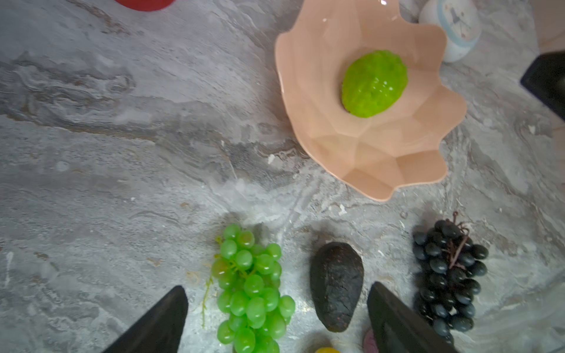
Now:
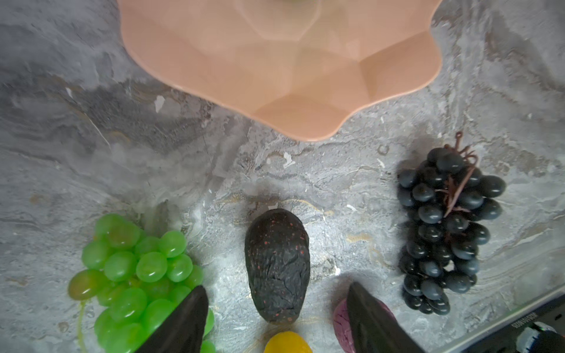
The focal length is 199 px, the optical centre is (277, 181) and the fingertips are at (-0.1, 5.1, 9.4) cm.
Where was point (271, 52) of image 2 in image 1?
[342, 141]
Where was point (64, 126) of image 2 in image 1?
[214, 162]
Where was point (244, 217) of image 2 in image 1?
[309, 245]
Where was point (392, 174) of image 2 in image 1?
[409, 234]
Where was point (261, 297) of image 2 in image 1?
[329, 302]
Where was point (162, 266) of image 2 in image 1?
[271, 265]
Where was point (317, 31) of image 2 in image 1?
[368, 134]
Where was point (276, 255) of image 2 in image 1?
[345, 271]
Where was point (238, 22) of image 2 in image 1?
[324, 121]
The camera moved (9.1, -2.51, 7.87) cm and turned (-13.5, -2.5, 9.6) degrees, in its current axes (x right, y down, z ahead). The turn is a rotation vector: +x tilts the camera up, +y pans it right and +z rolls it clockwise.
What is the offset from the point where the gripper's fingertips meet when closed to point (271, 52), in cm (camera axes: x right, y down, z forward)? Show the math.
Match in image 1: (342, 141)
Lens distortion: small
Without the rotation = (342, 141) rotated by (13.5, 2.5, -9.6) degrees = (345, 75)
Disparity in x = 345 - 271 = 74 px
Pixels from centre = 345 - 277 = 68 px
Depth = (focal length * move right - pixels from centre * move ahead) / disparity = (199 * 9.1 - 68 * 7.87) / 74 = (1810.9 - 535.16) / 74 = 1275.74 / 74 = 17.2 cm
Right of the camera: about -0.5 cm
Down from the camera: about -10.4 cm
Offset = (right, down, depth) - fingertips = (-0.5, -10.4, 17.2) - (-0.1, 5.1, 9.4) = (-0.4, -15.5, 7.8) cm
Between the fingers? no
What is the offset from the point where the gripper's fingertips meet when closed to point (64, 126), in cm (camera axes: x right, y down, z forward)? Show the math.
Match in image 1: (214, 162)
Lens distortion: small
Without the rotation = (214, 162) rotated by (13.5, 2.5, -9.6) degrees = (214, 124)
Disparity in x = 214 - 64 = 150 px
Pixels from centre = 214 - 277 = -63 px
Depth = (focal length * move right - pixels from centre * move ahead) / disparity = (199 * 9.1 - (-63) * 7.87) / 150 = (1810.9 - (-495.81)) / 150 = 2306.71 / 150 = 15.4 cm
Right of the camera: about -16.5 cm
Down from the camera: about -4.0 cm
Offset = (right, down, depth) - fingertips = (-16.5, -4.0, 15.4) - (-0.1, 5.1, 9.4) = (-16.4, -9.1, 6.0) cm
Between the fingers? no
